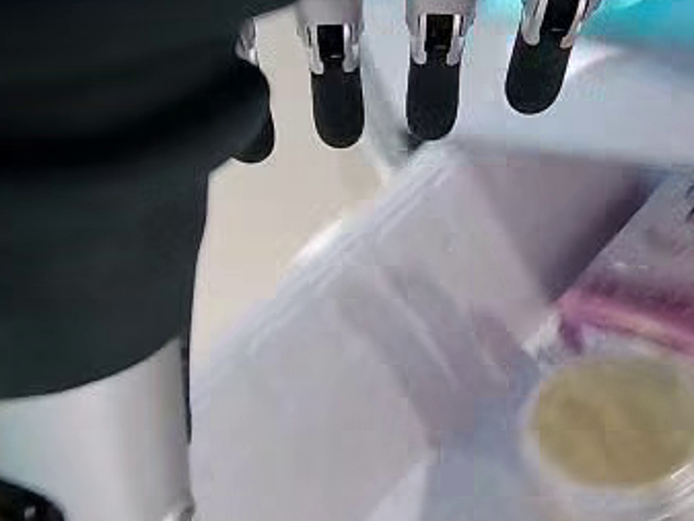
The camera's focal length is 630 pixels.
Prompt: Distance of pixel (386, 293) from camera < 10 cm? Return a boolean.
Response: false

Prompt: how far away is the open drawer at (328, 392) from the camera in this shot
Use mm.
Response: about 209 mm

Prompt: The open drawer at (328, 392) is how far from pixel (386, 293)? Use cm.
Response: about 3.7 cm

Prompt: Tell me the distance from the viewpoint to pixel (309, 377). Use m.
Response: about 0.204 m

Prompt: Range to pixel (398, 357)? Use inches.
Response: about 8.6 in

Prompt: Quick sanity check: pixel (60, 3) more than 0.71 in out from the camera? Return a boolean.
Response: true

